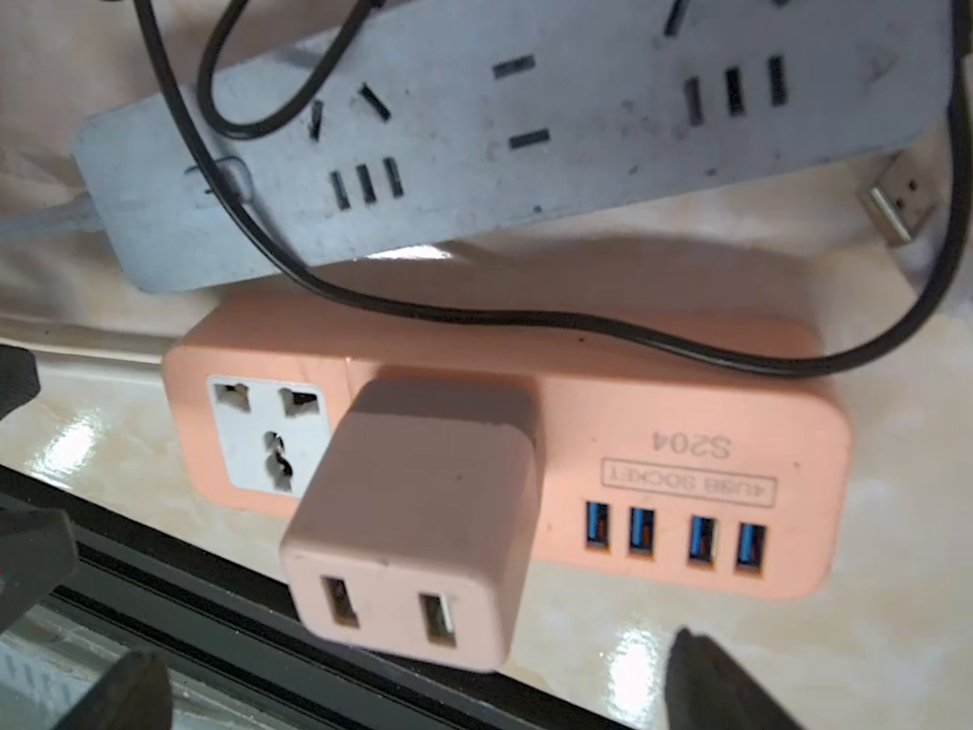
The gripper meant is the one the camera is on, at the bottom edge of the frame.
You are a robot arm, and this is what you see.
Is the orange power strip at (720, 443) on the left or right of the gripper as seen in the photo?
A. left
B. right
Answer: B.
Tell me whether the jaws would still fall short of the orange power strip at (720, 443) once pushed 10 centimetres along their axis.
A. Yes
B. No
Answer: B.
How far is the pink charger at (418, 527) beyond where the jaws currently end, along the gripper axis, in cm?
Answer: 2.3 centimetres
